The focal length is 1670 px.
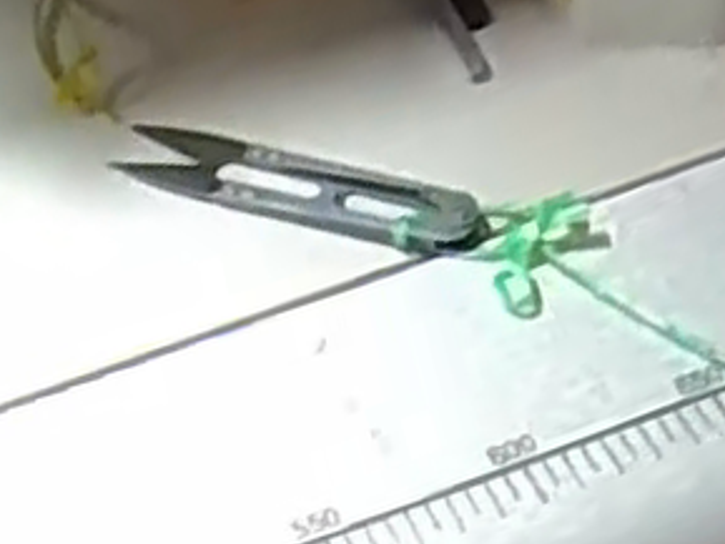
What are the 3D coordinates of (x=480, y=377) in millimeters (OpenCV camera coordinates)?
(28, 25, 406)

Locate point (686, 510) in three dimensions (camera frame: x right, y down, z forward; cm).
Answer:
(7.3, 5.4, 38.7)

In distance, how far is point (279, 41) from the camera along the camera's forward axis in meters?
0.49

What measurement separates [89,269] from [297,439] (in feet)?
0.25

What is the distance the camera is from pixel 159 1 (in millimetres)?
492

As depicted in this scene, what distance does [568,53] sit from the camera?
1.586ft

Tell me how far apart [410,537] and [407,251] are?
0.274ft

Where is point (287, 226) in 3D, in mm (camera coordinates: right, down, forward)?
(-20, -12, 433)

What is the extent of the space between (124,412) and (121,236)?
57 millimetres

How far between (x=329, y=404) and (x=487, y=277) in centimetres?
5.4

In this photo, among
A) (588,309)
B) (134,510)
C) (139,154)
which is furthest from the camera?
(139,154)

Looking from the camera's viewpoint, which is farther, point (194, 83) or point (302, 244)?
point (194, 83)

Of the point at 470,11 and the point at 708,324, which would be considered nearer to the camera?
the point at 708,324

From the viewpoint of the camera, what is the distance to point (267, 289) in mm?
421

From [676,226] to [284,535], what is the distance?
13.3 centimetres

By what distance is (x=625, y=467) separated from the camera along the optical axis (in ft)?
1.28

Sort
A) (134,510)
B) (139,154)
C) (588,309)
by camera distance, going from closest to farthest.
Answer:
(134,510), (588,309), (139,154)

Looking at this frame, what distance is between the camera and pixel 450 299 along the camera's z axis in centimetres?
42.1

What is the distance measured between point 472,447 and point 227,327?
69 mm

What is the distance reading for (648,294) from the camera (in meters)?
0.42

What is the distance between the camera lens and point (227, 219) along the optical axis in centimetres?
43.6

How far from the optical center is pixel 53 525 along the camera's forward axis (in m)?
0.38

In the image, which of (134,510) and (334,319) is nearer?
(134,510)
